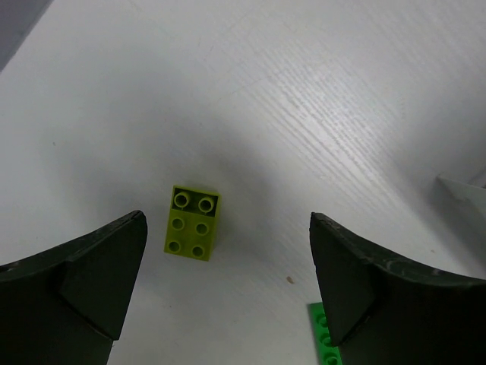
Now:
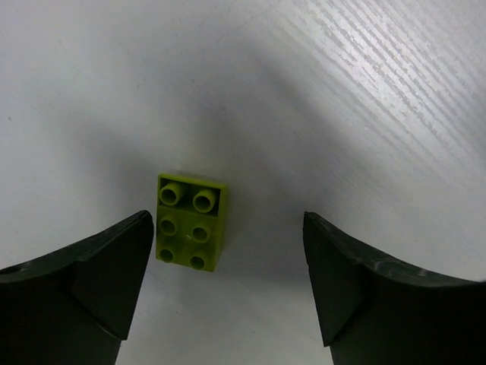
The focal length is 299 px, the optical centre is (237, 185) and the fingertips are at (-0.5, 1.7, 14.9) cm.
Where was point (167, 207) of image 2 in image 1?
[177, 209]
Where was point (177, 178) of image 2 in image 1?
[186, 188]
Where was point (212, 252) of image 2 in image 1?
[209, 244]
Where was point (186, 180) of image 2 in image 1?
[193, 190]
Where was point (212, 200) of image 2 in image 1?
[212, 203]
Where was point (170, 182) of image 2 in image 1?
[182, 191]
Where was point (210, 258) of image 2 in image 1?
[207, 249]
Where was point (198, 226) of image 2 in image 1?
[200, 223]
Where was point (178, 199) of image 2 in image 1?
[187, 203]
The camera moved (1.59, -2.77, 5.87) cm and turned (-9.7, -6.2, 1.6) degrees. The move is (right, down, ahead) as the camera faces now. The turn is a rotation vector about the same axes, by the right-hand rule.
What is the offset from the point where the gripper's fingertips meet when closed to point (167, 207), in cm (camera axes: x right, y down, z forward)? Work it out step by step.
Match in image 1: (177, 209)
Lens distortion: small
Without the rotation = (177, 209) rotated by (9.7, 6.2, -1.6) degrees = (210, 159)
Shift in y = 159 − 207 = -48 px
Pixels from centre = 159 − 185 = -26 px
Depth = (focal length × move down − pixels from centre × move ahead) / shift = (299 × (-2.77) − (-26) × 5.87) / (-48) = (-828.23 − (-152.62)) / (-48) = -675.61 / (-48) = 14.1 cm
Right of the camera = (x − centre x) × depth / focal length = (167 − 237) × 14.1 / 299 = -3.3 cm
Down from the camera = (y − centre y) × depth / focal length = (207 − 185) × 14.1 / 299 = 1.0 cm
From the fingertips = (right, down, depth) − fingertips = (-3.3, 1.0, 14.1) − (-0.5, 1.7, 14.9) = (-2.8, -0.7, -0.8) cm
Between the fingers? maybe
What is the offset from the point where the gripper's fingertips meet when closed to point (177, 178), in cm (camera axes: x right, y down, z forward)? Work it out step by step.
Match in image 1: (186, 188)
Lens distortion: small
Without the rotation = (186, 188) rotated by (9.7, 6.2, -1.6) degrees = (218, 138)
Shift in x = 218 − 177 = 41 px
Pixels from centre = 218 − 237 = -19 px
Depth = (focal length × move right − pixels from centre × move ahead) / shift = (299 × 1.59 − (-19) × 5.87) / 41 = (475.41 − (-111.53)) / 41 = 586.94 / 41 = 14.3 cm
Right of the camera = (x − centre x) × depth / focal length = (177 − 237) × 14.3 / 299 = -2.9 cm
Down from the camera = (y − centre y) × depth / focal length = (178 − 185) × 14.3 / 299 = -0.3 cm
From the fingertips = (right, down, depth) − fingertips = (-2.9, -0.3, 14.3) − (-0.5, 1.7, 14.9) = (-2.4, -2.0, -0.6) cm
Between the fingers? maybe
